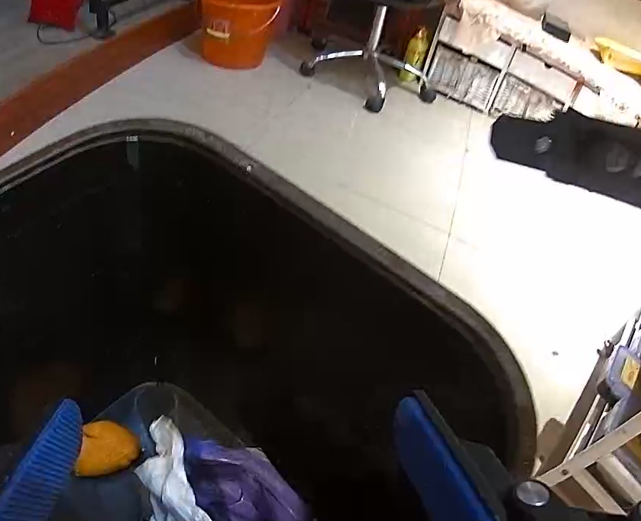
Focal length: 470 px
Guess how far the surface at (585, 262) is from the lens.
(A) 1.28 m (B) 0.77 m
Answer:
(A) 1.28 m
From the surface at (585, 262), how far is the surface at (619, 151)?
(A) 0.29 m (B) 1.40 m (C) 0.64 m
Answer:
(B) 1.40 m
Measure the straight-line distance from the surface at (99, 87) to the surface at (124, 40).
(A) 0.11 m (B) 0.18 m
Answer:
(B) 0.18 m
How far is the surface at (619, 151) from where the picture was taken?
(A) 0.06 m (B) 0.09 m
Answer:
(B) 0.09 m
Estimate the camera's range to the surface at (124, 40).
(A) 0.91 m (B) 1.32 m
Answer:
(B) 1.32 m
The surface at (293, 448) and the surface at (99, 87): which of them is farther from the lens?
(A) the surface at (293, 448) (B) the surface at (99, 87)
Answer:
(B) the surface at (99, 87)
From the camera, how far is the surface at (382, 153)?
(A) 0.30 m (B) 1.35 m (C) 0.63 m (D) 0.14 m
Answer:
(B) 1.35 m
